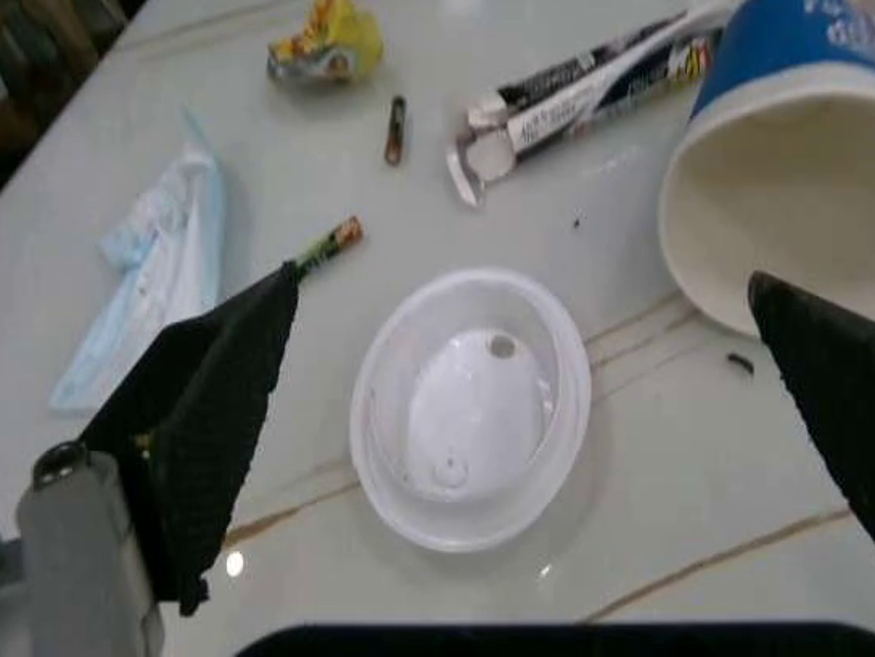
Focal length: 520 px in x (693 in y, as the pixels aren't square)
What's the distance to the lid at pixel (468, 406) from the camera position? 8.4 inches.
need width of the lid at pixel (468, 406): 3.6 inches.
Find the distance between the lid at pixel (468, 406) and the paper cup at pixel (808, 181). 5.6 inches.
